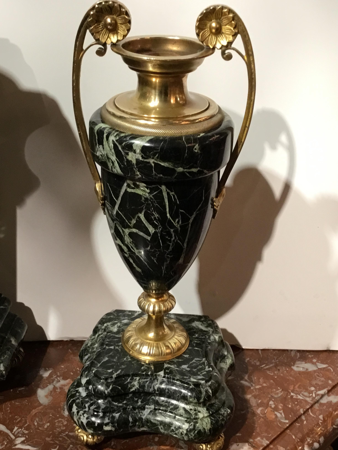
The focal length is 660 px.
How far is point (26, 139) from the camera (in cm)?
65.9
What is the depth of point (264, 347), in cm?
76.5
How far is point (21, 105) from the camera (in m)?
0.645
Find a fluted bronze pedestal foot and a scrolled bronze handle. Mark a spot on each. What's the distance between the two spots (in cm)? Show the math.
Fluted bronze pedestal foot: pixel (155, 330), depth ≈ 64.5 cm
Scrolled bronze handle: pixel (222, 39), depth ≈ 52.5 cm
Gap across the image ≈ 25.7 cm
Depth gap = 64.5 − 52.5 = 12.0 cm
Total distance = √(gap across the image² + depth gap²) = √(25.7² + 12.0²) = 28.4 cm
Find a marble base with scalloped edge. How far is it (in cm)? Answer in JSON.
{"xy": [153, 385], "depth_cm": 60.7}
